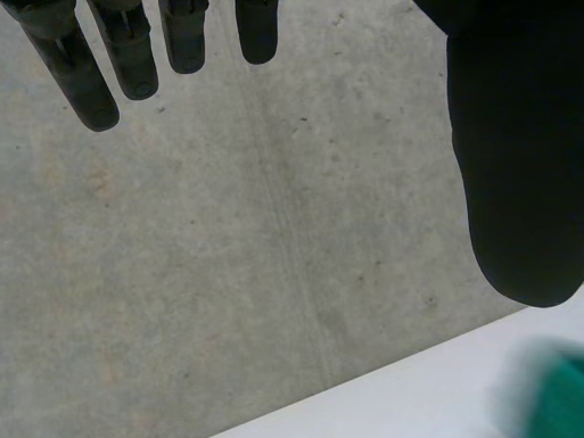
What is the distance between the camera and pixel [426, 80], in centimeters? 77.4 cm
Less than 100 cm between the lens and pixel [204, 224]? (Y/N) Y
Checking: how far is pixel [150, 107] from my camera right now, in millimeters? 645 mm
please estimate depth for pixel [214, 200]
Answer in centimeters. 67.0 cm
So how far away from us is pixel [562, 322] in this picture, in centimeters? 72.3 cm
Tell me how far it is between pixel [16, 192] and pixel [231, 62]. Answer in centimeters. 36.1 cm
